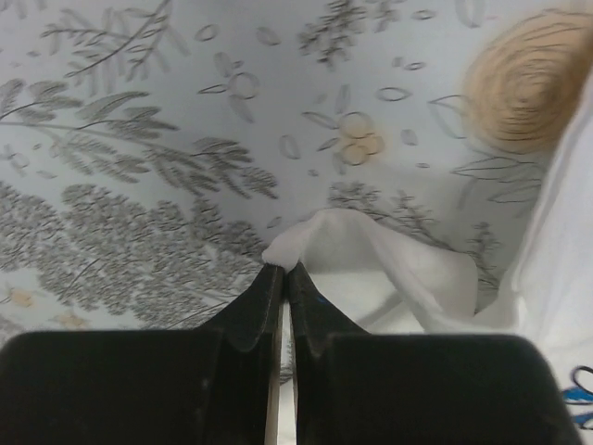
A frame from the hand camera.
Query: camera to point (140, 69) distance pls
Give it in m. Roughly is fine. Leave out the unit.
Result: 0.11
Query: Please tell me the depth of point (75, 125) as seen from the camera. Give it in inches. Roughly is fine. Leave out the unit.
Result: 5
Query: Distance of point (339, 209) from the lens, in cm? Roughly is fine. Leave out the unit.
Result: 13
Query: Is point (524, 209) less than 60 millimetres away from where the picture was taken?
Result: Nope
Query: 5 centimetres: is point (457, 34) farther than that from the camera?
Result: Yep
